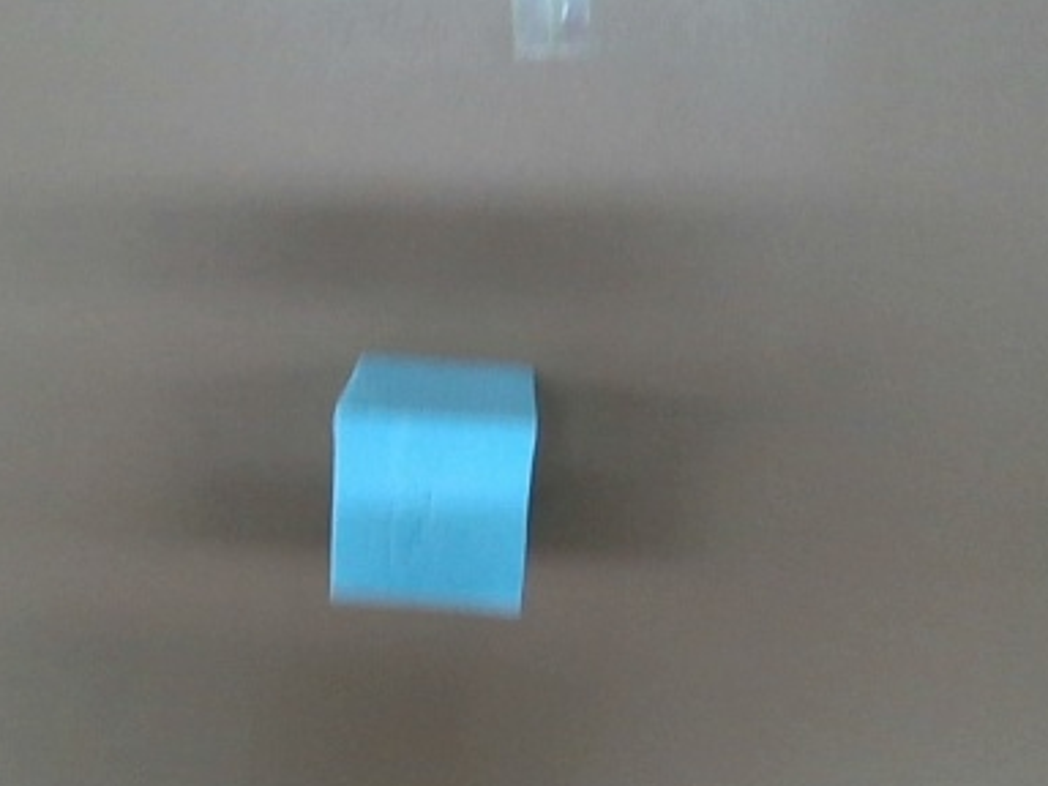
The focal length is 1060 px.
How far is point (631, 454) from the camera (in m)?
0.366
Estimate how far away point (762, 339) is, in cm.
35.0
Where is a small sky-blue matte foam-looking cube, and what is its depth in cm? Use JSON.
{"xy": [432, 432], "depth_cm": 30.7}
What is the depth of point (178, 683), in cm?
40.8
